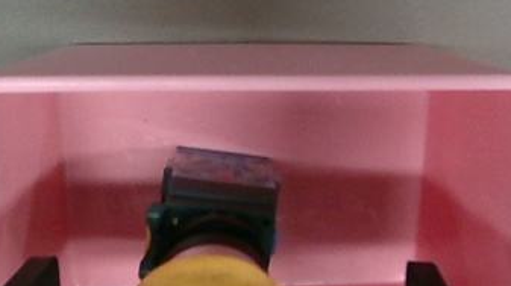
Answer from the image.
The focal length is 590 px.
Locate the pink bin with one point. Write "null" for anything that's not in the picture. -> (244, 85)
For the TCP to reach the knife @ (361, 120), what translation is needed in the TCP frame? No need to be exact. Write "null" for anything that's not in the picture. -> null
